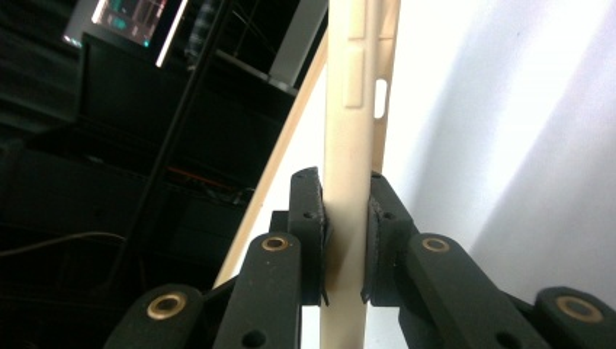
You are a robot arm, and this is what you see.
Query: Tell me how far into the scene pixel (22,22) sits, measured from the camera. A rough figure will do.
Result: ~1.42 meters
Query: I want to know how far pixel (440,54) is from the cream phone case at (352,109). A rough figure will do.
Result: ~0.19 meters
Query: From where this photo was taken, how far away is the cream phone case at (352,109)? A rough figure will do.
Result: ~0.08 meters
